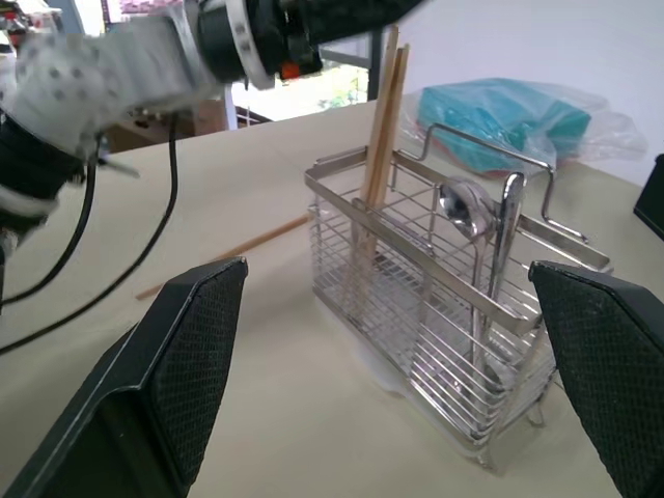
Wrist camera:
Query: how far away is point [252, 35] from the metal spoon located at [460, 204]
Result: 0.160 m
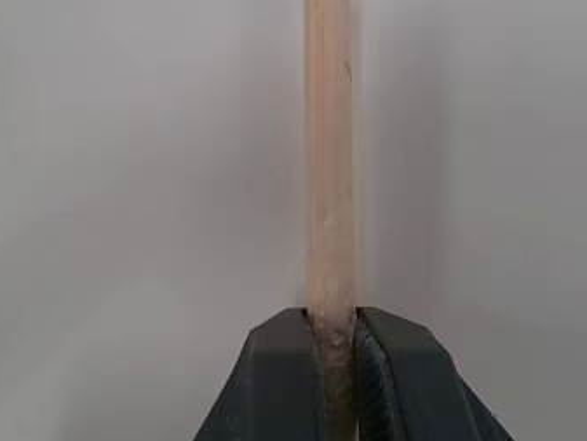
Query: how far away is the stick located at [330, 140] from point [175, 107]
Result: 0.026 m
